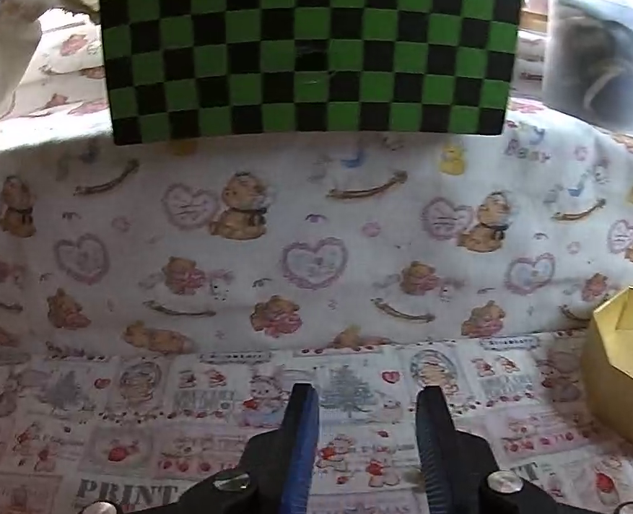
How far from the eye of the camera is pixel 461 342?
0.875 ft

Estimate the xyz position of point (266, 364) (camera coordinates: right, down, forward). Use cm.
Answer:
(-3.0, 6.3, 25.5)

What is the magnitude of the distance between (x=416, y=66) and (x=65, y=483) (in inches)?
9.92

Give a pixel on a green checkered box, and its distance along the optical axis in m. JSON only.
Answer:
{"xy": [307, 2], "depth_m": 0.149}

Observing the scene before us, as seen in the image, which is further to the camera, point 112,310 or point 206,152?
point 112,310

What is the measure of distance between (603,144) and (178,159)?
22.7 centimetres

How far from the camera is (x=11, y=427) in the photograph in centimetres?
20.5

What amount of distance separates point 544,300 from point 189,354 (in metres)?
0.23

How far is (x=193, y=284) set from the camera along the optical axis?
23.8 centimetres

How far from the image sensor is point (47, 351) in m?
0.26

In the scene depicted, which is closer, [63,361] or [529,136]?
[529,136]

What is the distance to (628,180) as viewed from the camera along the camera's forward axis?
216 millimetres

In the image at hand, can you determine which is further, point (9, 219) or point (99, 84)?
point (99, 84)

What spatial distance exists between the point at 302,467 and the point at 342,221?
0.507 feet

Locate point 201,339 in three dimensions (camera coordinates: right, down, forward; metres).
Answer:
(-0.070, 0.049, 0.259)

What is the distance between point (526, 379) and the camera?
239 mm

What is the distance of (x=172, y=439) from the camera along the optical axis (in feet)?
0.67

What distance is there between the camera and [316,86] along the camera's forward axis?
16.9cm
